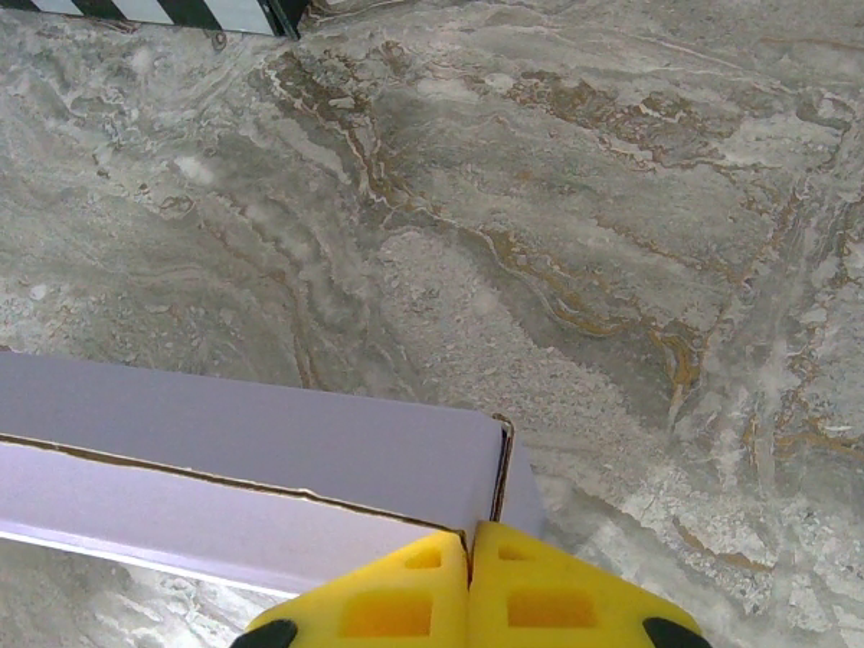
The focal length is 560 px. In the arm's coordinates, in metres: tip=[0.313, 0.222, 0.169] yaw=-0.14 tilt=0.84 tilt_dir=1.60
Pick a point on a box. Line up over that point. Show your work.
Box: pixel (241, 483)
Going straight down, the gripper lands at: (539, 564)
Error right in the image ≈ -0.044 m
Error up in the image ≈ 0.015 m
Image right, in the arm's axes = (cos(yaw), sin(yaw)) = (cos(-0.14), sin(-0.14)) = (0.990, -0.140)
Image up, in the arm's axes = (-sin(yaw), cos(yaw)) = (0.140, 0.990)
Move = error right · image right + error up · image up = -0.044 · (0.990, -0.140) + 0.015 · (0.140, 0.990) = (-0.041, 0.021) m
New position = tip + move = (0.313, 0.222) + (-0.041, 0.021) = (0.272, 0.243) m
Distance to move = √((-0.041)² + 0.021²) = 0.046 m
Lined up before moving (within 0.02 m)? 0.046 ≥ 0.02, so no
